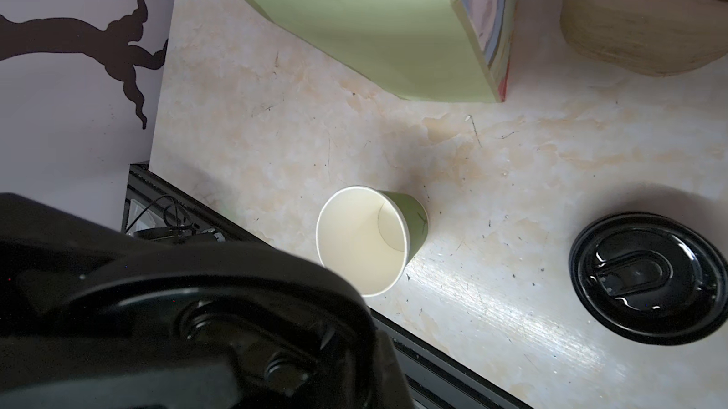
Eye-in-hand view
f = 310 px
Forward gap along the tool axis between gripper tips and the black lid? A rough figure will do. 11 centimeters.
Please report the distance between the lens and the cup. A rough figure will do. 35 centimeters from the camera.
lateral delta fingertips to the black lid
A rough figure will do. Roughly 23 centimeters to the right.
can u tell if the cup is left or right of gripper Easy: right.
